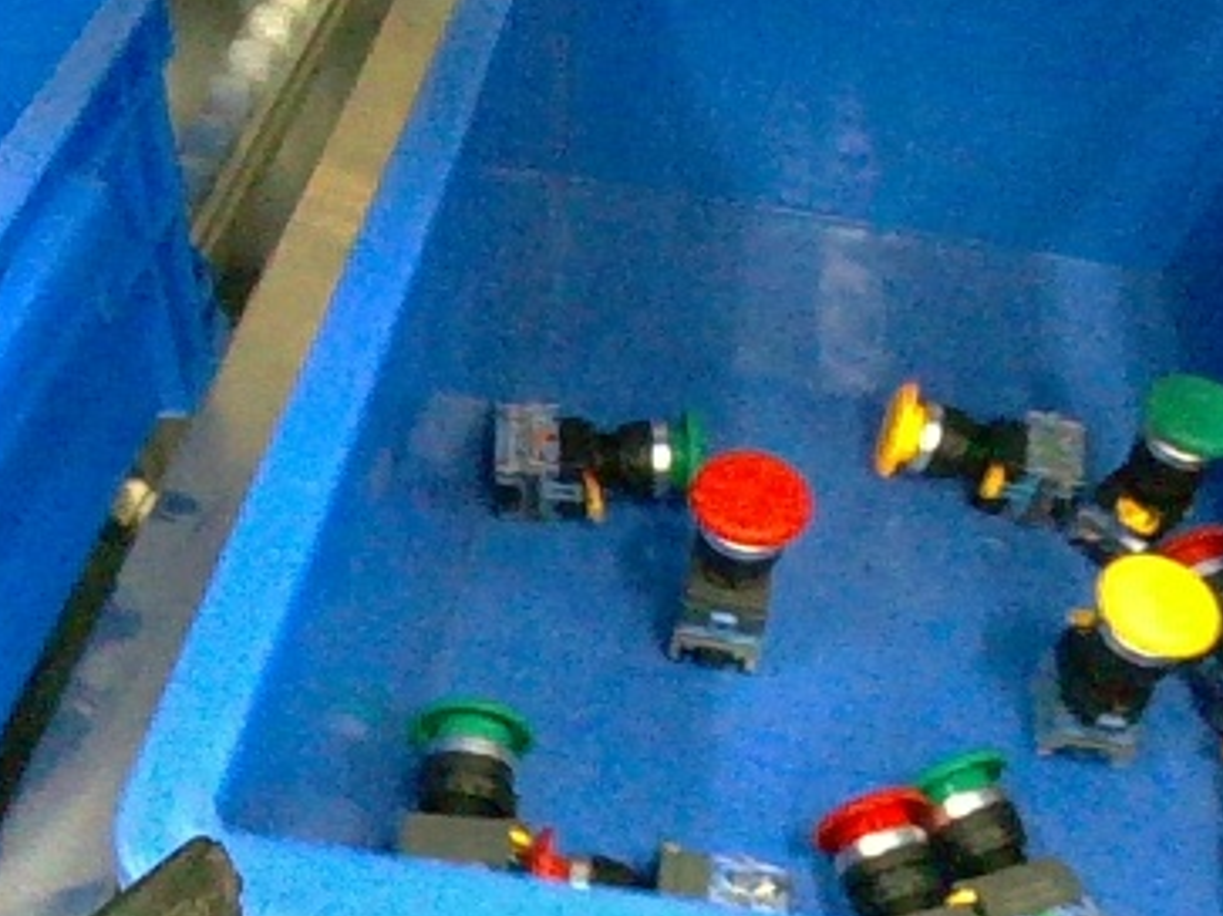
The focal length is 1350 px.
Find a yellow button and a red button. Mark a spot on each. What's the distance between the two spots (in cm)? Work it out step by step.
Yellow button: at (1157, 611), depth ~ 41.4 cm
Red button: at (749, 503), depth ~ 42.5 cm
Offset in the image plane ~ 13.0 cm
Depth offset = 42.5 - 41.4 = 1.1 cm
Total distance = sqrt(offset in the image plane**2 + depth offset**2) = sqrt(13.0**2 + 1.1**2) = 13.0 cm
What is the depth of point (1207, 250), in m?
0.607
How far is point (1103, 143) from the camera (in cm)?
59.5
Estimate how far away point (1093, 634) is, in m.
0.425
